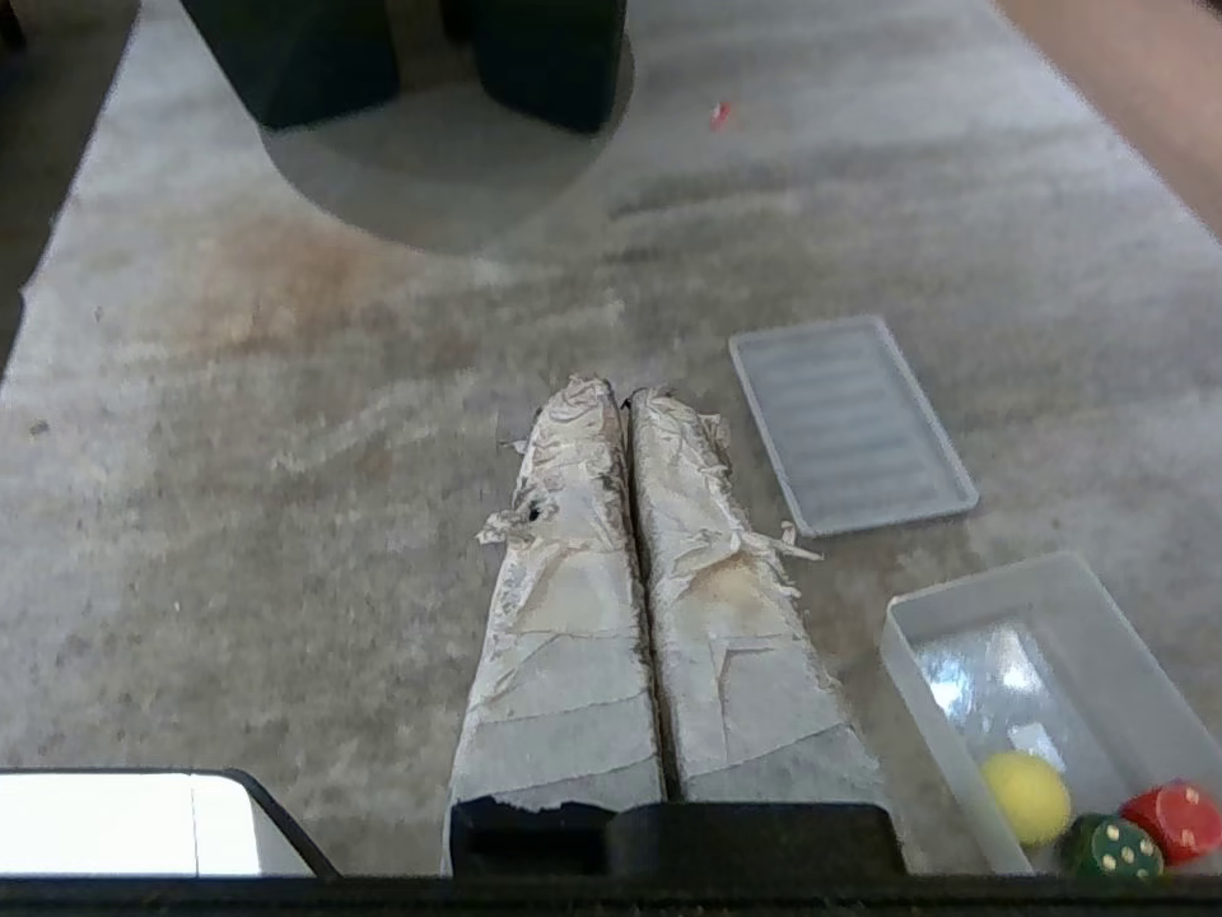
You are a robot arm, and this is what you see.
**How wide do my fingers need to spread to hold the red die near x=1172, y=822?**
0.053 m

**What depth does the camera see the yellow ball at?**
0.604 m

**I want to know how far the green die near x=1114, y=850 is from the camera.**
0.583 m

